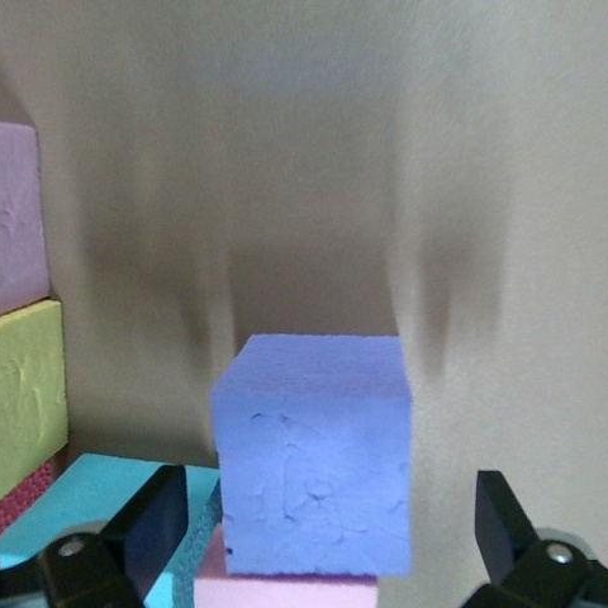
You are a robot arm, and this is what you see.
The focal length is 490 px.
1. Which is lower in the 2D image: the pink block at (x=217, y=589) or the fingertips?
In the 2D image, the pink block at (x=217, y=589) appears lower than the fingertips.
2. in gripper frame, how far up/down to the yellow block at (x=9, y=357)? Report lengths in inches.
Move 1.8 in up.
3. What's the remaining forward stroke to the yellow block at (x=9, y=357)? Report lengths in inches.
Roughly 0.3 in ahead of the tips.
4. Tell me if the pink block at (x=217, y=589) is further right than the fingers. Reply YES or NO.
NO.
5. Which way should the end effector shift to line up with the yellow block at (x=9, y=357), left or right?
Looks like left.
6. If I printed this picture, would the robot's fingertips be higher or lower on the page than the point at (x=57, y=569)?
In the picture, the robot's fingertips appear higher than the point at (x=57, y=569).
